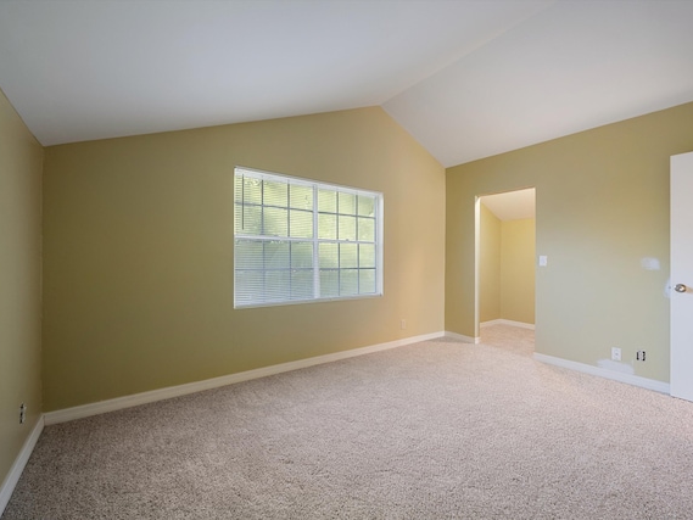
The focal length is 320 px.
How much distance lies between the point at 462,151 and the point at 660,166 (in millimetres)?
2095

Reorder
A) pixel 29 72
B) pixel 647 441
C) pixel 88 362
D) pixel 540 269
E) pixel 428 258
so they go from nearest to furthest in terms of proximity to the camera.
pixel 29 72, pixel 647 441, pixel 88 362, pixel 540 269, pixel 428 258

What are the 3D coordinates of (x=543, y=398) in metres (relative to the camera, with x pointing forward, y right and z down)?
(2.79, 1.71, 1.20)

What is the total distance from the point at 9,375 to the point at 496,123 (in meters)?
4.61

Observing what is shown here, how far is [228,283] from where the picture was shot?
3142 millimetres

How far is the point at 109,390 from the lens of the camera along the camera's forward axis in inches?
102

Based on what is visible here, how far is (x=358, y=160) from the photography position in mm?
4088

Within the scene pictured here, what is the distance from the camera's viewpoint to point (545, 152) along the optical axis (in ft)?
12.5

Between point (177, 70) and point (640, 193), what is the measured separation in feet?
13.1

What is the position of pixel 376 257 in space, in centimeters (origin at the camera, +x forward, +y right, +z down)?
(439, 41, -3)

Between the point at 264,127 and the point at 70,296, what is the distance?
7.34ft

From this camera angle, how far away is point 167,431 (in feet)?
7.44

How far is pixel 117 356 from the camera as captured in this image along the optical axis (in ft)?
8.60

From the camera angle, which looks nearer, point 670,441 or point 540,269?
point 670,441

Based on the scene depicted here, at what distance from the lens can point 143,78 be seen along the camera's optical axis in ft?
5.76

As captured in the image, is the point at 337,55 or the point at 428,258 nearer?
the point at 337,55

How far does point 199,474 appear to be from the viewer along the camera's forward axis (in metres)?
1.81

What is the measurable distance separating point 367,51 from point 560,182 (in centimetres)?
276

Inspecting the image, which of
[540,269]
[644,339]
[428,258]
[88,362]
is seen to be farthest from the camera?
[428,258]

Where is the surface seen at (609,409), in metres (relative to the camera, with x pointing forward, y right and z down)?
(2.59, 2.11, 1.20)

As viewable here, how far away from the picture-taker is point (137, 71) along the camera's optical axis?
5.48ft

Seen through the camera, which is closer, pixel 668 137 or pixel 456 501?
pixel 456 501

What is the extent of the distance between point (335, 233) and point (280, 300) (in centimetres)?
108
